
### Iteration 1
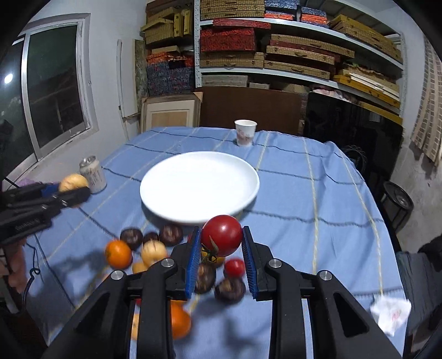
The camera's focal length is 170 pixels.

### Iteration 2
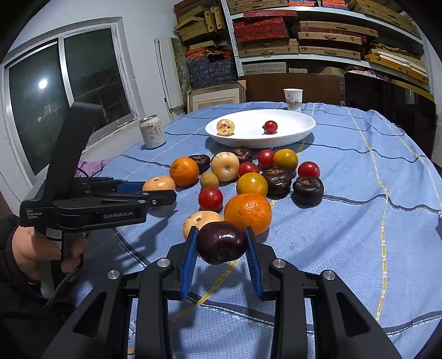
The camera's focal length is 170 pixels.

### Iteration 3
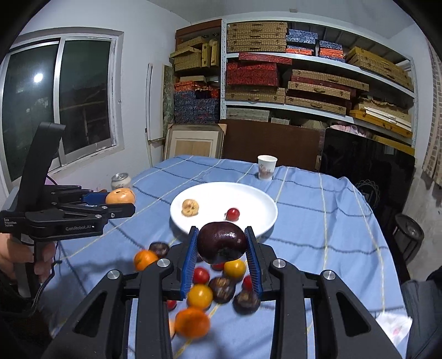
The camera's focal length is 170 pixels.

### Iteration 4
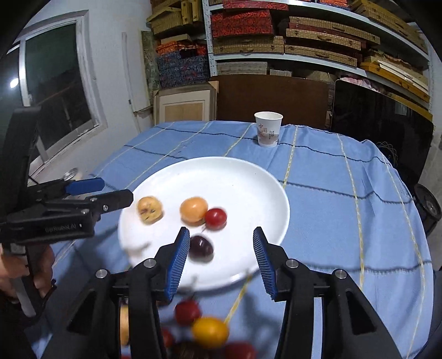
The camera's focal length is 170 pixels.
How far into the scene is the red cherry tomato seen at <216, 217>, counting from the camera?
about 0.226m
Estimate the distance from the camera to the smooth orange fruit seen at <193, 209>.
about 0.235m
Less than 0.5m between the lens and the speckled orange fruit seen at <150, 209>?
yes
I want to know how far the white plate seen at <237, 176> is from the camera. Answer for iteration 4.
about 0.317m
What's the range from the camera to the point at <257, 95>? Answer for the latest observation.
about 1.089m
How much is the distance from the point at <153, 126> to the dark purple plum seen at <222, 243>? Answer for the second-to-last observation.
about 1.759m
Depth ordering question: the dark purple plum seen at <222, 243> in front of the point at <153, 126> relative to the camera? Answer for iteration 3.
yes
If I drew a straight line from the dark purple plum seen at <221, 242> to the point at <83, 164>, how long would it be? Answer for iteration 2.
about 0.990m
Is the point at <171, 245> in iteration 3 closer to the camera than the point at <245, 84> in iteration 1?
yes
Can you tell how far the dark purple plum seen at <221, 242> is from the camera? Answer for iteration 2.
about 0.103m
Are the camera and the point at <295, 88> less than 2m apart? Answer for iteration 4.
yes
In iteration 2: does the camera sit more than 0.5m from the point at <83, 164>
yes
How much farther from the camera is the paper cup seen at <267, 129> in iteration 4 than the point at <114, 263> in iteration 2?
0.241m
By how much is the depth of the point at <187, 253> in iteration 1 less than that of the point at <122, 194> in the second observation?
0.053m
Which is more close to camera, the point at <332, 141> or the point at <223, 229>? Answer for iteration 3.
the point at <223, 229>
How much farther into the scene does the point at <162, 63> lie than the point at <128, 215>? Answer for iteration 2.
about 1.141m
